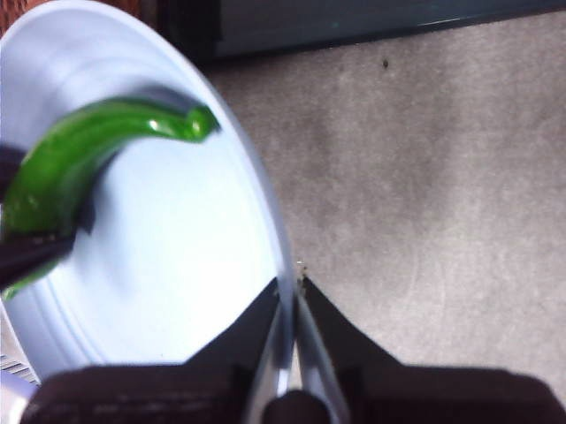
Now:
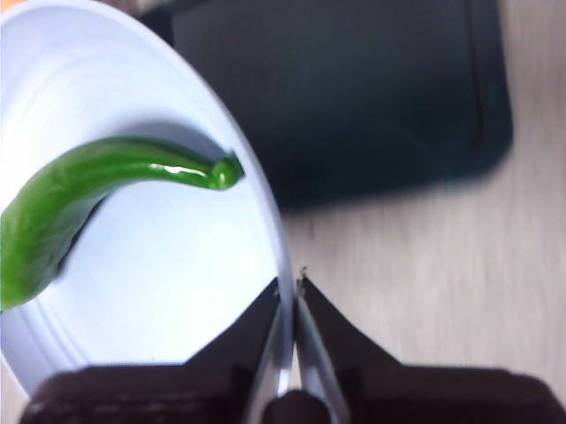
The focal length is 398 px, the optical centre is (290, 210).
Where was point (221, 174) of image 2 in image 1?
moved
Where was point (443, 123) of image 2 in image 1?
out of view
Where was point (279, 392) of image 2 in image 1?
moved
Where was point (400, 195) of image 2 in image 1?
[517, 13]
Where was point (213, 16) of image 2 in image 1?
out of view
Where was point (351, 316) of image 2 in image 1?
[418, 172]
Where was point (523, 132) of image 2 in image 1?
out of view
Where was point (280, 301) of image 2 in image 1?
on the gripper
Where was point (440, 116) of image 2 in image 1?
out of view
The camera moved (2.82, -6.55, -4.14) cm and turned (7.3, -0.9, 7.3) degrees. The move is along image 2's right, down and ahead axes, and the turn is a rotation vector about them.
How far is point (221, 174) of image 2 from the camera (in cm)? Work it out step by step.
Match in image 1: it moved, so can't triangulate
Depth ≈ 13.8 cm
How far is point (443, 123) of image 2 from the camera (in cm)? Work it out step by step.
Match in image 1: out of view, so can't triangulate
Depth ≈ 20.4 cm
